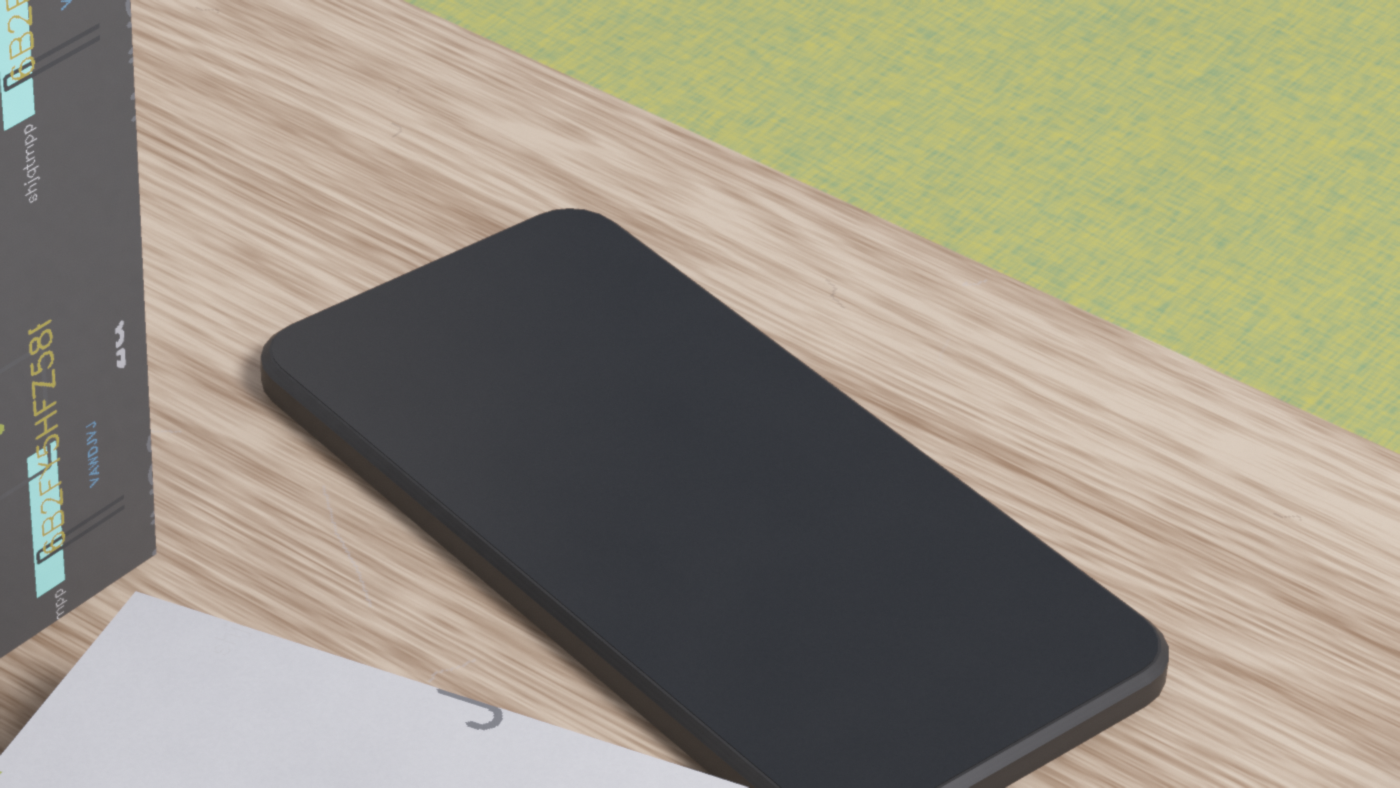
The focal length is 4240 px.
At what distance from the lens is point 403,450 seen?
2.361 ft

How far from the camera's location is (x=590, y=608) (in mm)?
690

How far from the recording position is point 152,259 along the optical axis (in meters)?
0.77

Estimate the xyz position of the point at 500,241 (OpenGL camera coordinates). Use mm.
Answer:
(-36, 28, -768)

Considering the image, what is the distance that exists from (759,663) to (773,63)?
1867 millimetres

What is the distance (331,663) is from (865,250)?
0.576 ft

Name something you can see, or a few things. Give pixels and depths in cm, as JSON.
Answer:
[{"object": "phone", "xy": [711, 519], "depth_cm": 70.9}]

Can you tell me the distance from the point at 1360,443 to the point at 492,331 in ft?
0.51

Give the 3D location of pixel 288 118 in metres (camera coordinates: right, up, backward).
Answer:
(-0.079, 0.053, -0.810)

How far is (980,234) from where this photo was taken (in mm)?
2404

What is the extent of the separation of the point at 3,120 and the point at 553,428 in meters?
0.13

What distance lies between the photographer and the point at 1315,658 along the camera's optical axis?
2.297 ft

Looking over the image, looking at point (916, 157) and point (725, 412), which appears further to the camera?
point (916, 157)

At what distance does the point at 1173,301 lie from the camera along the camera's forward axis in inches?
92.97

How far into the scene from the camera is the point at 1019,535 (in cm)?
70.9

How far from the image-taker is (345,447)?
724 mm

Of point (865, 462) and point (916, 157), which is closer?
point (865, 462)
